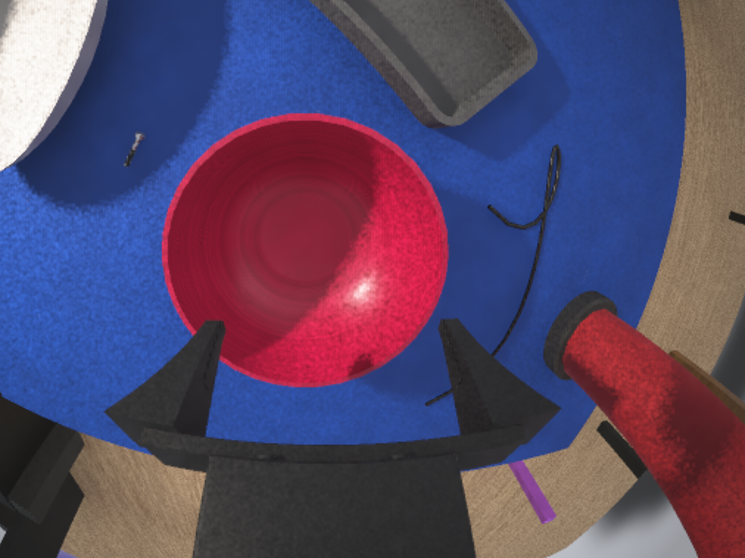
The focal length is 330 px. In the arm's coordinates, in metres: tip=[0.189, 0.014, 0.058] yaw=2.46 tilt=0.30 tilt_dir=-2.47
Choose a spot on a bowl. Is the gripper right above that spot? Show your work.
Bowl: pixel (305, 249)
Going straight down, the gripper lands at: (322, 260)
Error right in the image ≈ -0.011 m
Error up in the image ≈ 0.007 m
Image right, in the arm's axes = (cos(yaw), sin(yaw)) = (cos(2.46), sin(2.46)) = (-0.777, 0.630)
Image up, in the arm's axes = (-sin(yaw), cos(yaw)) = (-0.630, -0.777)
Move = error right × image right + error up × image up = -0.011 × (-0.777, 0.630) + 0.007 × (-0.630, -0.777) = (0.004, -0.012) m
New position = tip + move = (0.189, 0.014) + (0.004, -0.012) = (0.193, 0.002) m
Length of the move = √(0.004² + (-0.012)²) = 0.013 m
Lined up (within 0.02 m)? 0.013 < 0.02, so yes
